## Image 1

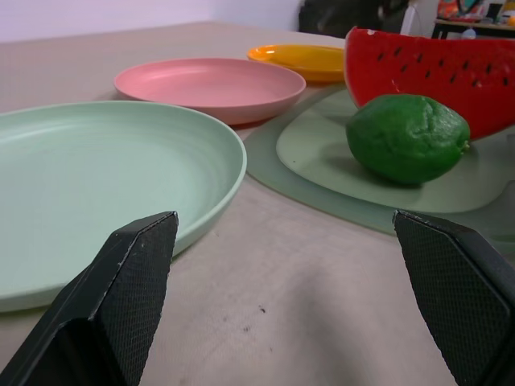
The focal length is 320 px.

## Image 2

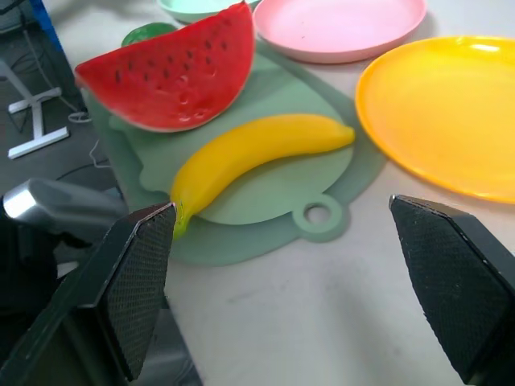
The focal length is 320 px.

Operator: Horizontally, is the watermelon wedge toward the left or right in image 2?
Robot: Left
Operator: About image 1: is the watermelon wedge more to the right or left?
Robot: Right
